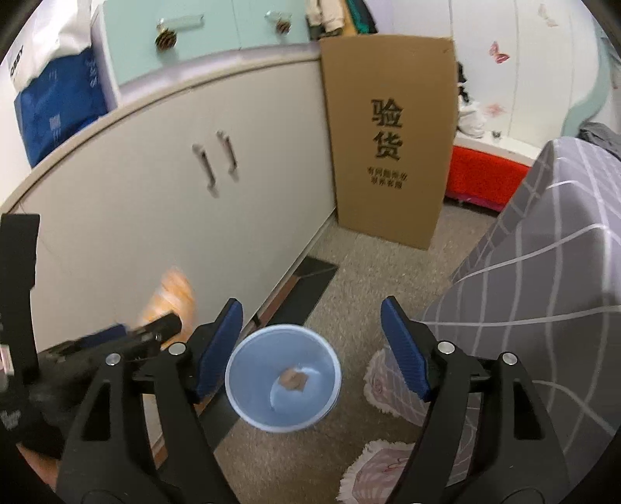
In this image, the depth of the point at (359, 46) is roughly 55.2 cm.
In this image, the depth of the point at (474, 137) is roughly 91.2 cm.
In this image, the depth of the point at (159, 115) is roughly 32.2 cm.
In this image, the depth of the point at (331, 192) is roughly 103.4 cm.
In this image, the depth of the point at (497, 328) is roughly 10.2 cm.
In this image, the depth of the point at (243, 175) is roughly 56.5 cm.
